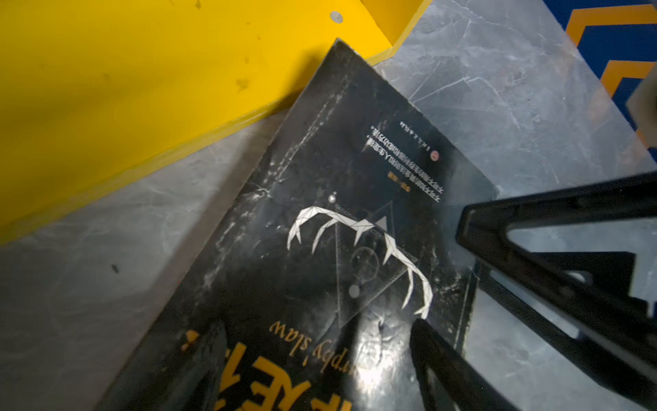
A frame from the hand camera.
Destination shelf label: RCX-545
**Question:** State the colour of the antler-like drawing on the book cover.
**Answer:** The antler-like drawing is white.

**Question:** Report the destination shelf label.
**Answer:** The destination shelf label is RCX-545.

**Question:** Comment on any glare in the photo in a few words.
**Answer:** Some glare on the glossy cover

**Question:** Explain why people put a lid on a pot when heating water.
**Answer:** A lid traps heat and steam, so the water boils faster.

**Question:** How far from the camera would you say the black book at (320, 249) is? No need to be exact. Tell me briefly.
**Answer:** Looks like 11 cm.

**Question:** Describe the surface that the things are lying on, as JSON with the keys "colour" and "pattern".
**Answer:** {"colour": "grey", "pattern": "marbled"}

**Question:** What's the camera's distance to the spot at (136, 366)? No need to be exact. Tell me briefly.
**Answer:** Somewhere near 9 cm.

